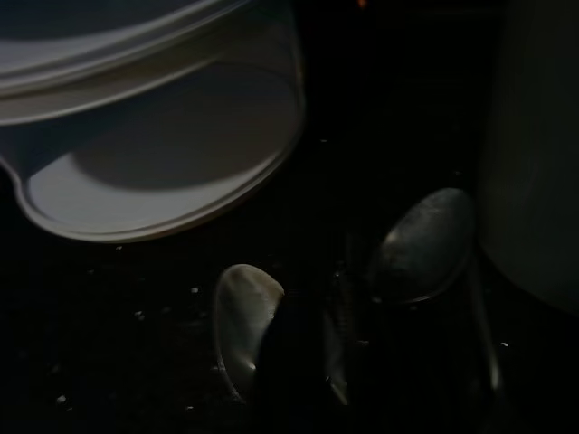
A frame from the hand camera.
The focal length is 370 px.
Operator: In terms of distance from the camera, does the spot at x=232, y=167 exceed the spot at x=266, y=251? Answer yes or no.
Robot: Yes
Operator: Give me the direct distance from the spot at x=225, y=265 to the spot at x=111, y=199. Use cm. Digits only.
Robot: 7.7
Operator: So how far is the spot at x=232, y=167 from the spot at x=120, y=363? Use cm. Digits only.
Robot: 10.5
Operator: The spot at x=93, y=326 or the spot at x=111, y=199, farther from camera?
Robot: spot at x=111, y=199
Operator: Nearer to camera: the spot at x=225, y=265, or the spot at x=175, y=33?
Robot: spot at x=175, y=33
